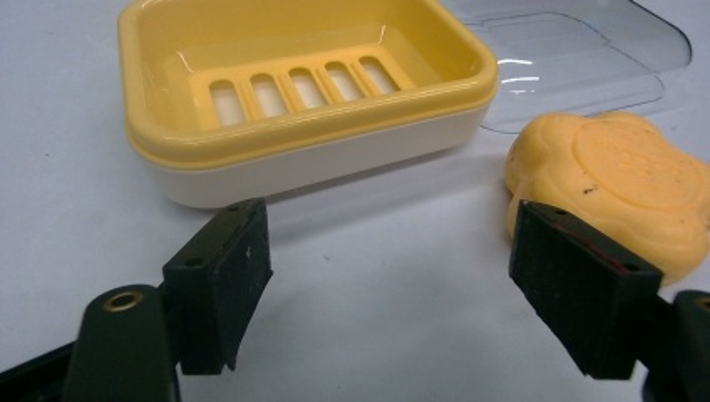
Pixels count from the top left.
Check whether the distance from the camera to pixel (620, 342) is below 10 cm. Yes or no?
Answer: yes
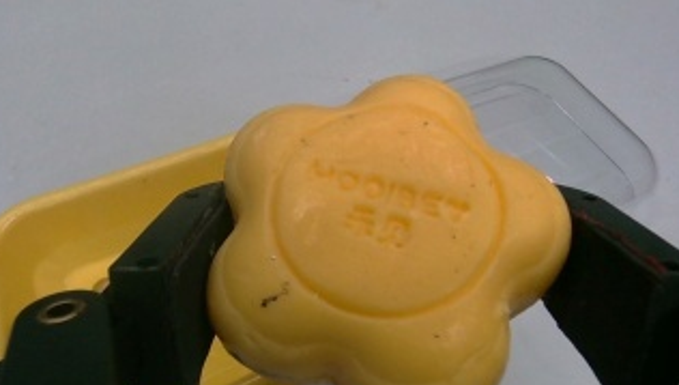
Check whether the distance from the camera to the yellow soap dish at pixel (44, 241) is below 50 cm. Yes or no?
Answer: yes
